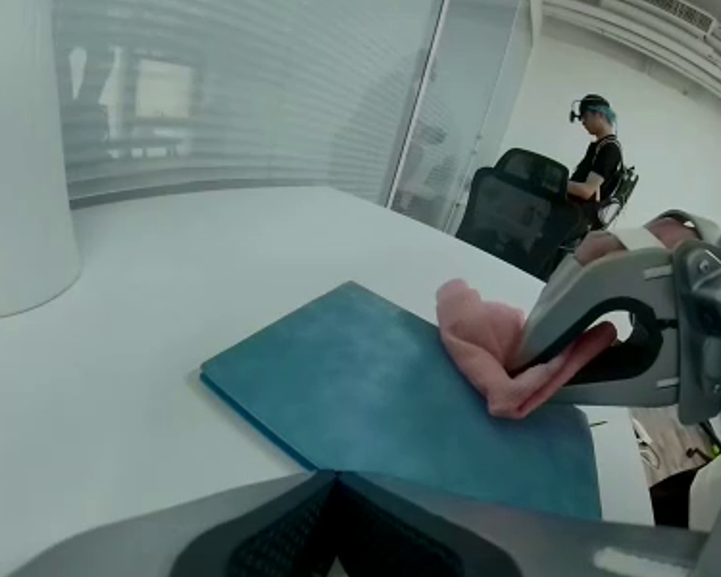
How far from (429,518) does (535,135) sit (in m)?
3.46

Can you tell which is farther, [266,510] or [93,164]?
[93,164]

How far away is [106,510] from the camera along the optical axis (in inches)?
2.52

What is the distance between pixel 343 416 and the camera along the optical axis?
13.2 centimetres

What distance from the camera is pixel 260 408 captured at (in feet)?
0.40

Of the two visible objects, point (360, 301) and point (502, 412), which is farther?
point (360, 301)

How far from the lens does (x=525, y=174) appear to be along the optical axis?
1287 millimetres

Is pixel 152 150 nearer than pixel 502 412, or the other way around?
pixel 502 412

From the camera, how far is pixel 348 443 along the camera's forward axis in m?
0.12

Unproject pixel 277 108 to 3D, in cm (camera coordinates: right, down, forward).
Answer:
(-14.5, -33.9, 49.4)

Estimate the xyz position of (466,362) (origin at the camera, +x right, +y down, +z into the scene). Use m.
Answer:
(0.070, 0.047, 0.183)

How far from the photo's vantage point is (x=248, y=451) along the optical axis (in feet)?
0.35

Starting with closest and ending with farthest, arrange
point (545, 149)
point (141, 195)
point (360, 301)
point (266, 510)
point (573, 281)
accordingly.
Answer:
point (266, 510), point (573, 281), point (360, 301), point (141, 195), point (545, 149)

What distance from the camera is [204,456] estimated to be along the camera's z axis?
0.10 metres

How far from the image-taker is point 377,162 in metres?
0.90

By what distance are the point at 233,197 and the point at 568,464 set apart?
0.50 meters

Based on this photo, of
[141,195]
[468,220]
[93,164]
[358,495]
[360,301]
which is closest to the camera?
[358,495]

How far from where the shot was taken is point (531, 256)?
4.326 feet

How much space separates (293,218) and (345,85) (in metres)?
0.43

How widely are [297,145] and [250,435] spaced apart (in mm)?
602

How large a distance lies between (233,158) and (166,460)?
1.636 ft

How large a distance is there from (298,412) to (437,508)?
76 millimetres

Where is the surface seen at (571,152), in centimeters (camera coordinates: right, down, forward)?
(210.9, -139.9, 252.8)
